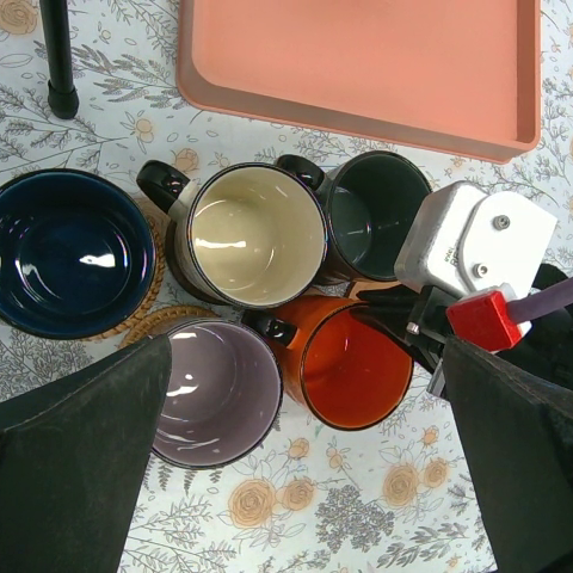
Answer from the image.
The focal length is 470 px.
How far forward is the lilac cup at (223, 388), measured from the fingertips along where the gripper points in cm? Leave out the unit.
8.8

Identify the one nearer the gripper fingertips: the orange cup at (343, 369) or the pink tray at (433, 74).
orange cup

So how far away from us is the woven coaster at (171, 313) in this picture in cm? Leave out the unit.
34.8

